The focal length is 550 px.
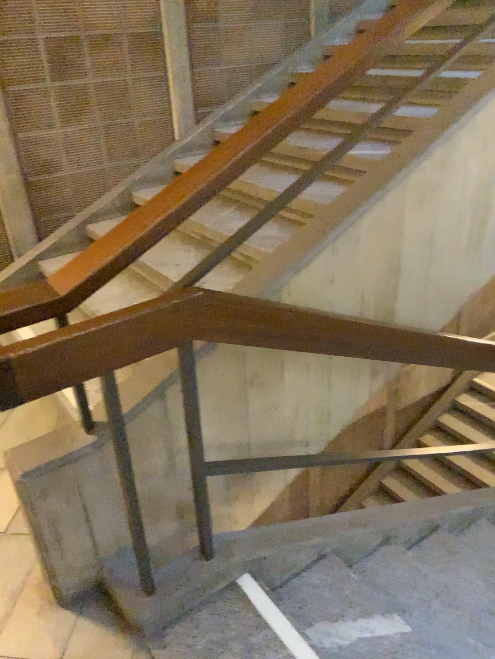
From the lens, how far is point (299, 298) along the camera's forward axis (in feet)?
5.50

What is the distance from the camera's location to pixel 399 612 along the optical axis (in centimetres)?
178

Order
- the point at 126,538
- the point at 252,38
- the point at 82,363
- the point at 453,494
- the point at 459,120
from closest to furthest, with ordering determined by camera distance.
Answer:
the point at 82,363 < the point at 126,538 < the point at 459,120 < the point at 453,494 < the point at 252,38

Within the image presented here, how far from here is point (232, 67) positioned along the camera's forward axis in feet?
12.4

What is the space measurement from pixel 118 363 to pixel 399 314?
119 centimetres

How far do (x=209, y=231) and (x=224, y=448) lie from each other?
1.53 m

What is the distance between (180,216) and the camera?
136cm

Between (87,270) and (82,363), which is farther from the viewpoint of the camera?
(87,270)

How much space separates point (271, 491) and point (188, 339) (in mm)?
946

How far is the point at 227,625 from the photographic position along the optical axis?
59.4 inches

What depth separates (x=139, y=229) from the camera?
1.32 m

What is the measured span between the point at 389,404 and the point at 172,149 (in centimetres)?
221

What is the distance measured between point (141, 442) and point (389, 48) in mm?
1340

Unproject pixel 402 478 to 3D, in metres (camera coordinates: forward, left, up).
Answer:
(2.39, -0.68, -0.69)

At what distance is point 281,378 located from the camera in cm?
177

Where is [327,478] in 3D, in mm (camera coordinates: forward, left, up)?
(2244, -332, -643)

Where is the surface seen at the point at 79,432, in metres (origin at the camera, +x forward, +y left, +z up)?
(1.48, 0.45, -0.30)

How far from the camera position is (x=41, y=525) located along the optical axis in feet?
4.80

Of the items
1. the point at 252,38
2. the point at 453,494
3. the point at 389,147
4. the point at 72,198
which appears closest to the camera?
the point at 453,494

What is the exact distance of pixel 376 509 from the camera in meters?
2.11

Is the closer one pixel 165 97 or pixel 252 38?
pixel 165 97

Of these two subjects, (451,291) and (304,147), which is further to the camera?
(304,147)

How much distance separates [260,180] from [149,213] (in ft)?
5.52
